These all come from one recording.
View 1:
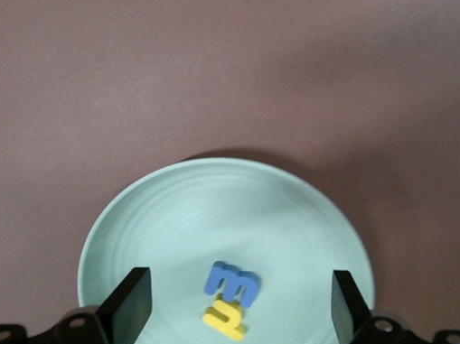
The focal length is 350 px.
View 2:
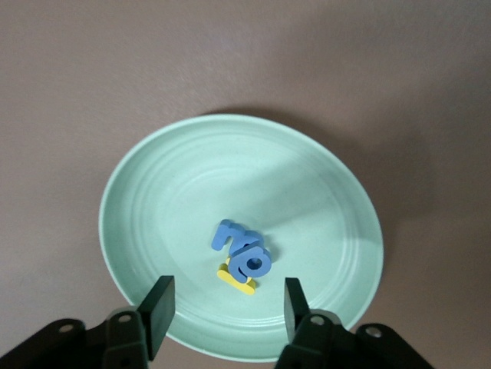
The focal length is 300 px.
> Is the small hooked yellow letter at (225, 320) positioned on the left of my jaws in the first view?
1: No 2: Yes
2
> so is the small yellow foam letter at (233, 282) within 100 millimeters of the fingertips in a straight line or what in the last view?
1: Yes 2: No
1
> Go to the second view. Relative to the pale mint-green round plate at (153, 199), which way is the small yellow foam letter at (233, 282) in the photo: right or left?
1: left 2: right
2
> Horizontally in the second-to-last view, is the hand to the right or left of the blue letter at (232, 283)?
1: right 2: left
1
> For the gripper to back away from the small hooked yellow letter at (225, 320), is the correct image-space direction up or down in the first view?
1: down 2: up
2
